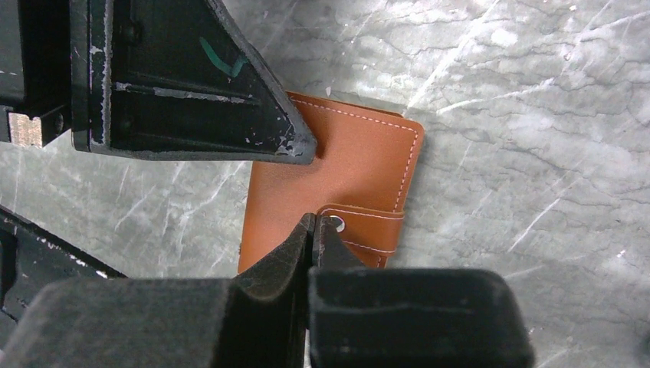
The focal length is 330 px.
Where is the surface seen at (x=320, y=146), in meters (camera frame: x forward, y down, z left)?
(0.157, -0.017, 0.005)

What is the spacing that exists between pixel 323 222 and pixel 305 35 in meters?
0.10

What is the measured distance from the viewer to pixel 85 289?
3.4 cm

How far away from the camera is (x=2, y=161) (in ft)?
0.85

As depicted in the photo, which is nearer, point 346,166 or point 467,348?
point 467,348

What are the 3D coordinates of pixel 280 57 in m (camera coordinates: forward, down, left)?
(0.172, -0.065, 0.026)

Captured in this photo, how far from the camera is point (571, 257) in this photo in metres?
0.14

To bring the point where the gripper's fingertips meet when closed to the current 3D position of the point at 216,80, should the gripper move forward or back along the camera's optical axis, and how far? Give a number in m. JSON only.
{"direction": "back", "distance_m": 0.028}

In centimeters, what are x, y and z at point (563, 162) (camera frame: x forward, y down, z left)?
(13.9, -0.9, -9.8)

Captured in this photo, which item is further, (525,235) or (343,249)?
(525,235)

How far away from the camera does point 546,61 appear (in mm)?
136

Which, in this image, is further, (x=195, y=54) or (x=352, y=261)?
(x=195, y=54)

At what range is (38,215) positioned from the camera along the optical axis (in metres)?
0.26

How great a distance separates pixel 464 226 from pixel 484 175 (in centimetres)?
2.5

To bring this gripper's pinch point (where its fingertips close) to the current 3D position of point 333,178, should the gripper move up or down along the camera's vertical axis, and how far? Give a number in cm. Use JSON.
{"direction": "up", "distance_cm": 2.1}

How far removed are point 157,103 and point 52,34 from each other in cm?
3.3

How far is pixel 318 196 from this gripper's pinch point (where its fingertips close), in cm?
1.7

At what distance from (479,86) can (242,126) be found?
0.10m

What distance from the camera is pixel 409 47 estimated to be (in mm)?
152

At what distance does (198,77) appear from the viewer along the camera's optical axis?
11.8 centimetres

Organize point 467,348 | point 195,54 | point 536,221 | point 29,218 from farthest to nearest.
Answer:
1. point 29,218
2. point 536,221
3. point 195,54
4. point 467,348

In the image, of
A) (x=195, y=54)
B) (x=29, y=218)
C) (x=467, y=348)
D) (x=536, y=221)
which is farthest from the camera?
(x=29, y=218)

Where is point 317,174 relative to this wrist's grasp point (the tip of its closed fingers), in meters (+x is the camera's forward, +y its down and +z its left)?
(0.011, -0.022, 0.001)

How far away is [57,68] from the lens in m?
0.10

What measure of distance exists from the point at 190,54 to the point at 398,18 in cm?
9.3

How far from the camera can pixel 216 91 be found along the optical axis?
122mm

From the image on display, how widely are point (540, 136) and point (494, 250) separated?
5.5cm
